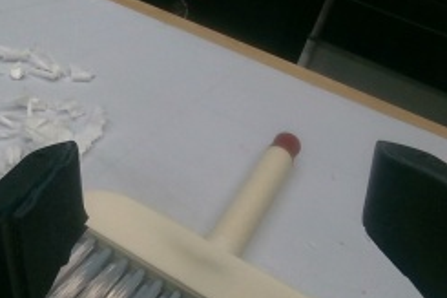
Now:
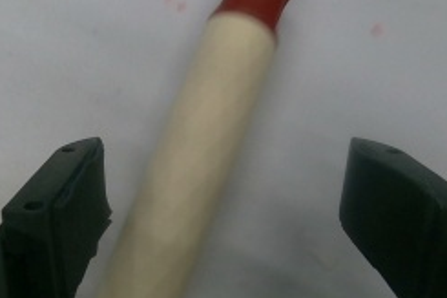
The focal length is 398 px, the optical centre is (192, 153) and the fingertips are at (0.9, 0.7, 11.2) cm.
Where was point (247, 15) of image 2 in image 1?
[282, 147]
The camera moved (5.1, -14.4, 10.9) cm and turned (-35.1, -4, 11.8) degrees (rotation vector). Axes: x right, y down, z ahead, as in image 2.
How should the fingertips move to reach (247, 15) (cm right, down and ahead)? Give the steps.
Match in image 1: (282, 147)
Lens distortion: small
Corrected for the turn = (282, 147) rotated by (35.1, 4, -11.8) degrees = (305, -168)
Disparity in y = -168 - 15 = -183 px
Pixels from centre = -168 - 153 = -321 px
Depth = (focal length × move down - pixels from centre × move ahead) / disparity = (398 × (-14.4) - (-321) × 10.9) / (-183) = (-5731.2 - (-3498.9)) / (-183) = -2232.3 / (-183) = 12.2 cm
Right of the camera = (x - centre x) × depth / focal length = (247 - 192) × 12.2 / 398 = 1.7 cm
Down from the camera = (y - centre y) × depth / focal length = (15 - 153) × 12.2 / 398 = -4.2 cm
Offset = (right, down, depth) - fingertips = (1.7, -4.2, 12.2) - (0.9, 0.7, 11.2) = (0.8, -4.9, 1.0) cm
Is that point where the fingertips would close? no
